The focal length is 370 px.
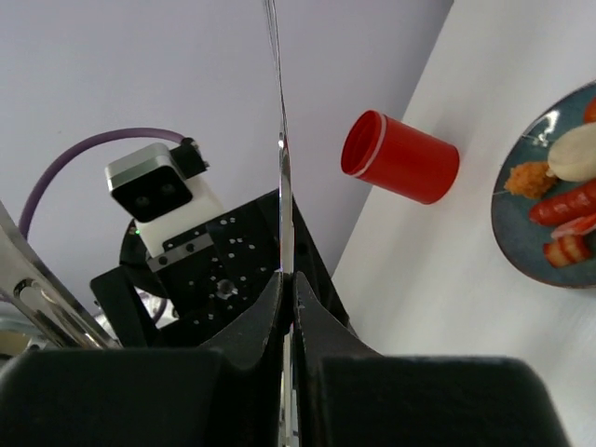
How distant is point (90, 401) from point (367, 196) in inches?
34.65

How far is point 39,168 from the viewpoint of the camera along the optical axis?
0.723 meters

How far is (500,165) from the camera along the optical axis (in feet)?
1.572

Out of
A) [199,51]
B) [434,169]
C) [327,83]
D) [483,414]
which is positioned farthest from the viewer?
[327,83]

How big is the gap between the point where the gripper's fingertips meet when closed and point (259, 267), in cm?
9.6

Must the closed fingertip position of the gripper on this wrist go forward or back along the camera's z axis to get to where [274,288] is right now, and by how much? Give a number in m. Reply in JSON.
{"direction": "back", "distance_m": 0.031}

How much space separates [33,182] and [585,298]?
2.978ft

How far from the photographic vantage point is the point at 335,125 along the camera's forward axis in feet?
2.673

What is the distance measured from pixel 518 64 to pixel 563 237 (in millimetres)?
289

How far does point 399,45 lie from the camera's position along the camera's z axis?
2.569 feet

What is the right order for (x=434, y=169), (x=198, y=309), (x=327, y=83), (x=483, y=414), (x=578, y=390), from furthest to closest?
(x=327, y=83), (x=434, y=169), (x=578, y=390), (x=198, y=309), (x=483, y=414)

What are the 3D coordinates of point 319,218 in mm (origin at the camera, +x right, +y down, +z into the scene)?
(53, -20, 884)

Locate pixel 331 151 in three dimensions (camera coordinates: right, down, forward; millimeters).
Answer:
(78, -172, 833)

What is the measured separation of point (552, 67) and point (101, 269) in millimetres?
897

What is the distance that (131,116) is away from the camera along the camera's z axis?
0.726 meters

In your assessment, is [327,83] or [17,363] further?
[327,83]

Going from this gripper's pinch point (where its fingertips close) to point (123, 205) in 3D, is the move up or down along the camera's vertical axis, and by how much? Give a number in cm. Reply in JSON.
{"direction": "up", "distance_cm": 3.4}

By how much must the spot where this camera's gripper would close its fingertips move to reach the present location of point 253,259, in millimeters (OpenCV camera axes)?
(-25, 1, 92)

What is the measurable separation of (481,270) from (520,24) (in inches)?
14.38

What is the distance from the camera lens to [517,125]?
0.471 meters

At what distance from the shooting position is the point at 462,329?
45.8cm

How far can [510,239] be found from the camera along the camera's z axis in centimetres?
40.5

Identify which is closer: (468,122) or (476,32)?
(468,122)

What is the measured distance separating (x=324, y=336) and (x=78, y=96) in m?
0.796

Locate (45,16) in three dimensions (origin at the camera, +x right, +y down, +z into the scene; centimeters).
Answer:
(-45.0, -37.4, 64.2)

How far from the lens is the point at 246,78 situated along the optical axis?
29.30 inches

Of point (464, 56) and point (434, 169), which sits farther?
point (464, 56)
